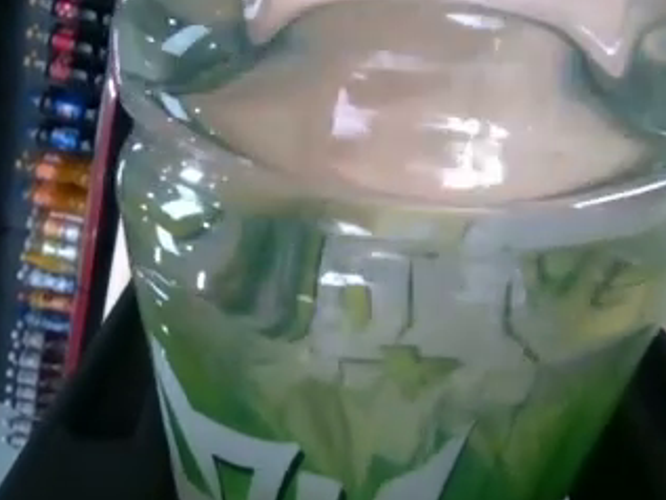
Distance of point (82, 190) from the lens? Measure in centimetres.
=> 182.6 cm
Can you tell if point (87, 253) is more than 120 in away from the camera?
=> nope
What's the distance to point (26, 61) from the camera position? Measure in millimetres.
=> 1699 mm
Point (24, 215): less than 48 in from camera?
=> nope
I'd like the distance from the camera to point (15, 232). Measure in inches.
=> 74.7 in
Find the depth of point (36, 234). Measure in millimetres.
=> 1884 mm
